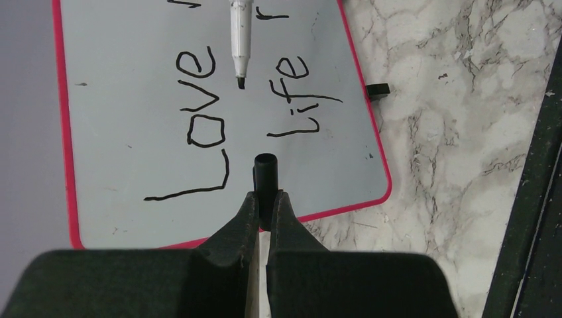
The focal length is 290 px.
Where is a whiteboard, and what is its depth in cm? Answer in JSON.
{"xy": [172, 130], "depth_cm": 24.4}
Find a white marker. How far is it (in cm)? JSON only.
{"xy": [238, 24], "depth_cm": 11.4}
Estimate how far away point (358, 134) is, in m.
0.320
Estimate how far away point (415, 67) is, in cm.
33.8
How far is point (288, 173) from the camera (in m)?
0.275
